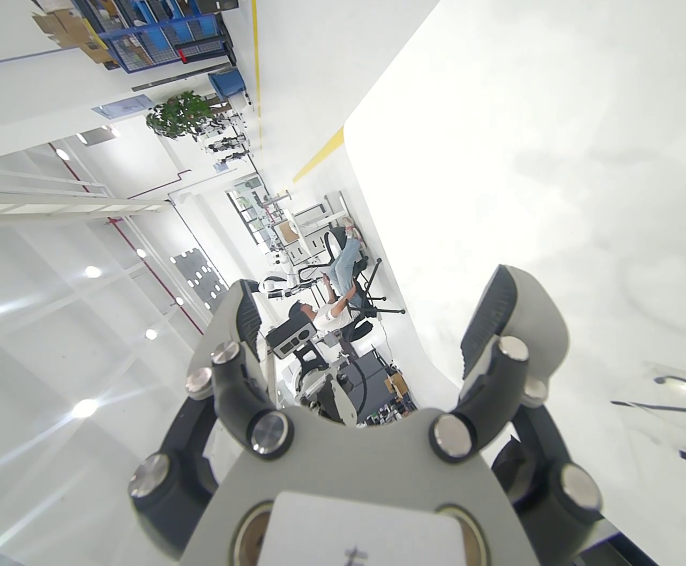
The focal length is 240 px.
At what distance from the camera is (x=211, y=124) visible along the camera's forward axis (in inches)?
183.85

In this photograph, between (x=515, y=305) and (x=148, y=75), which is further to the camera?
(x=148, y=75)

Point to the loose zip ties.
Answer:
(642, 403)

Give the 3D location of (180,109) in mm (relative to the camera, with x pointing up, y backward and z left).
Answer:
(2675, -4114, 3152)

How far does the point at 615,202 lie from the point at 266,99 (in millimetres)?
4521

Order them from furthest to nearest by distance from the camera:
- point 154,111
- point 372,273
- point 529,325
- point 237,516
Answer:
point 154,111 → point 372,273 → point 529,325 → point 237,516

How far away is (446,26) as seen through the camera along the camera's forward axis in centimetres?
18.6

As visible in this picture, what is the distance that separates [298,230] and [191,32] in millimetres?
3505

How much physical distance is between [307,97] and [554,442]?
9.211ft

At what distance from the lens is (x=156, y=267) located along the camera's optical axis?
5.461 m

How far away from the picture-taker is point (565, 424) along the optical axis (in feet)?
0.917

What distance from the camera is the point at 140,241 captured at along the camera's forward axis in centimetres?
531.2

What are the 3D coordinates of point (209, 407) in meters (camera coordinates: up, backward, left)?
(-0.044, -0.073, 0.047)

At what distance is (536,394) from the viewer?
0.221 ft

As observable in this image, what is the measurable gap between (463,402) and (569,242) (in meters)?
0.186

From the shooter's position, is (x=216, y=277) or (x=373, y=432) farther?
(x=216, y=277)

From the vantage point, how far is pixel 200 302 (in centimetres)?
587.9

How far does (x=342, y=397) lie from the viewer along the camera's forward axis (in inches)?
11.98
